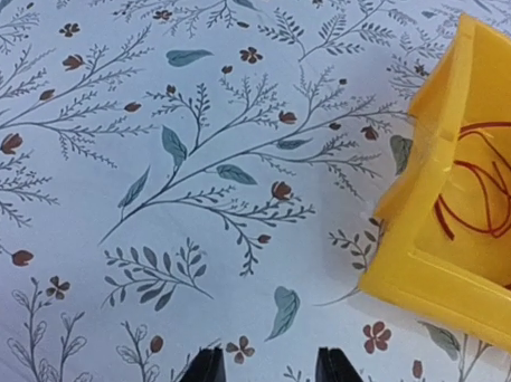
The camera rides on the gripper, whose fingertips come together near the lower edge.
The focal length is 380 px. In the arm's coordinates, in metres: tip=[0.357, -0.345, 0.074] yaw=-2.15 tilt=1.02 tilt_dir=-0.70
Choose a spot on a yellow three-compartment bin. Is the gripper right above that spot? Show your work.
Yellow three-compartment bin: pixel (504, 212)
Going straight down, the gripper lands at: (238, 372)
Offset right in the picture ≈ 0.177 m
Offset up in the picture ≈ 0.091 m
Picture right, in the arm's axes = (cos(yaw), sin(yaw)) = (cos(-2.15), sin(-2.15)) = (-0.547, -0.837)
Picture up, in the arm's axes = (-sin(yaw), cos(yaw)) = (0.837, -0.547)
Move = offset right × picture right + offset up × picture up = 0.177 × (-0.547, -0.837) + 0.091 × (0.837, -0.547) = (-0.021, -0.198) m
New position = tip + move = (0.357, -0.345) + (-0.021, -0.198) = (0.336, -0.543) m
Distance to move = √((-0.021)² + (-0.198)²) = 0.199 m
Lined up (within 0.02 m)? 0.199 ≥ 0.02, so no
